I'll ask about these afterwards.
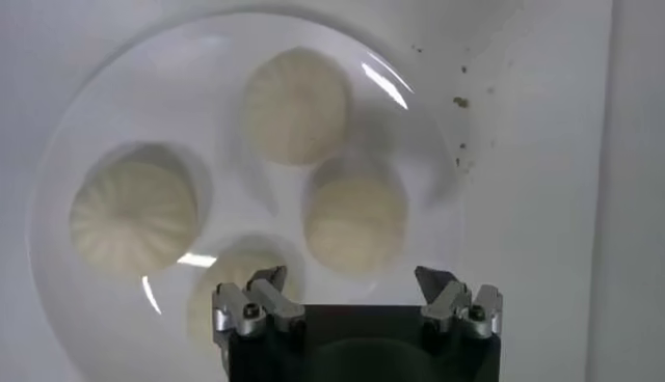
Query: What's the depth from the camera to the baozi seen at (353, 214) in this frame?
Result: 281 mm
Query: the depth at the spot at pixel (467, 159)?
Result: 301 mm
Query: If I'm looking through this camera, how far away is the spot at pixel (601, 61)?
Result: 321 mm
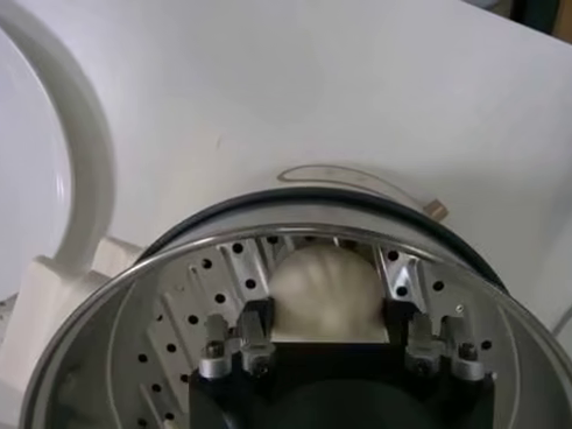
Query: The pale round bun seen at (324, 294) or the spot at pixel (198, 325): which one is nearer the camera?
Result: the pale round bun seen at (324, 294)
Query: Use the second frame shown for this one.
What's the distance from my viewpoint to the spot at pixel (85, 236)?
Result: 408 mm
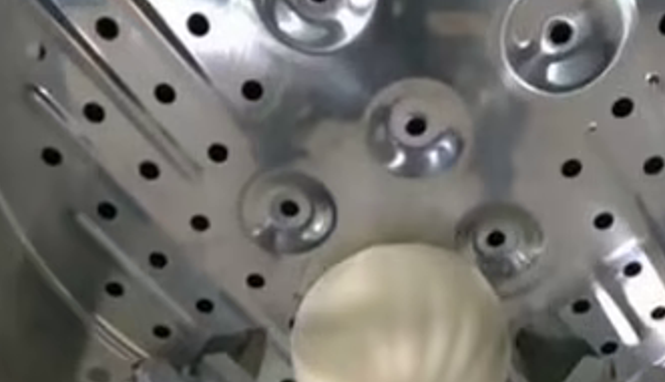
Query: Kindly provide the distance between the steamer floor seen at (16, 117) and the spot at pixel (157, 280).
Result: 74 mm
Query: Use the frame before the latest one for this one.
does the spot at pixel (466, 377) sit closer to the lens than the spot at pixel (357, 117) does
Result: yes
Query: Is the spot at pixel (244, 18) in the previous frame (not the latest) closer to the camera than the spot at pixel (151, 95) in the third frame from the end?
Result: no
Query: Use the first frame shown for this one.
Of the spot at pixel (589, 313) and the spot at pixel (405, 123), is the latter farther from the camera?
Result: no
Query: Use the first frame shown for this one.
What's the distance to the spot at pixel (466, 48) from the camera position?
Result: 298 mm
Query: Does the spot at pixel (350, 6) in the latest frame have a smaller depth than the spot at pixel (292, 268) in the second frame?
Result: yes
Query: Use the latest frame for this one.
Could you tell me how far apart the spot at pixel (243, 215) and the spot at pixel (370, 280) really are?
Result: 50 mm
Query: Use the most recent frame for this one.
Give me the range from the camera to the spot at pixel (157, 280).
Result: 244 mm
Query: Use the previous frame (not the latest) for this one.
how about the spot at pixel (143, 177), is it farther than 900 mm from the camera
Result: no
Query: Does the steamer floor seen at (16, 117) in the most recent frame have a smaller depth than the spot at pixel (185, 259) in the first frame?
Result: yes
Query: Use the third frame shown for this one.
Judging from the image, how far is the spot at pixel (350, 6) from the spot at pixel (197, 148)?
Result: 68 mm
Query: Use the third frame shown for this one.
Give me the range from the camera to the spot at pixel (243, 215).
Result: 229 mm
